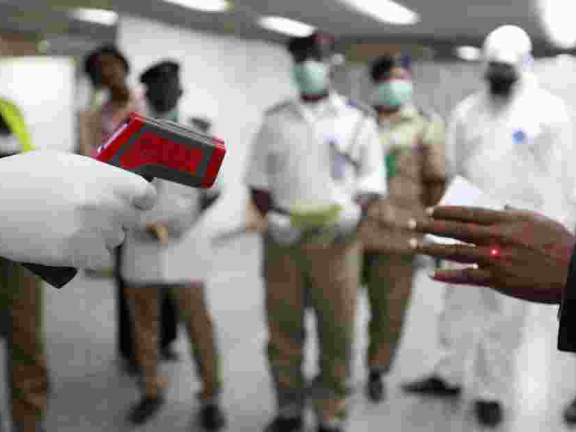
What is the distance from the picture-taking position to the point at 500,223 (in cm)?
79

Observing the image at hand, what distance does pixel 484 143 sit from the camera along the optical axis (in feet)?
6.99

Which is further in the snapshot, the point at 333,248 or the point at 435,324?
the point at 435,324

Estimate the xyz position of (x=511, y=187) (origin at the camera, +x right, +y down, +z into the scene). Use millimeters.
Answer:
(720, -90, 2104)

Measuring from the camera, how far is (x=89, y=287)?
155 inches

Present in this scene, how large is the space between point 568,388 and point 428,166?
1.06 m

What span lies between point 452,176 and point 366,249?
1.60 ft

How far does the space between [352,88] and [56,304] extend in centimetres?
200

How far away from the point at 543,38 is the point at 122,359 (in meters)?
2.07

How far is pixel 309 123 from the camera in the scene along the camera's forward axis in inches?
80.9

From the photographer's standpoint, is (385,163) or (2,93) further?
(2,93)

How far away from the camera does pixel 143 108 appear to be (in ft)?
6.82

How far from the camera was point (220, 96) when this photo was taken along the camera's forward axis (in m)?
4.87

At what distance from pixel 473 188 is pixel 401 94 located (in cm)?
164

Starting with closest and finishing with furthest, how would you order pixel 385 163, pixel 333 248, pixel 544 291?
pixel 544 291 → pixel 333 248 → pixel 385 163

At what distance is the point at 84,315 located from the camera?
342 centimetres

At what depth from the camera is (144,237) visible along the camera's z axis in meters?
2.15

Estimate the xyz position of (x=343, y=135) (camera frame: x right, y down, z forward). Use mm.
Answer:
(174, -256, 2053)

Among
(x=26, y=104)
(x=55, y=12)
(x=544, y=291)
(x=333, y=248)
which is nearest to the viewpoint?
(x=544, y=291)

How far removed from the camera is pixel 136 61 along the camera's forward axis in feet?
8.83

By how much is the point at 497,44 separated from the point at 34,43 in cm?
413

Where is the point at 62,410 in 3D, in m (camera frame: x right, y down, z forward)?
(-0.80, 0.69, 2.27)
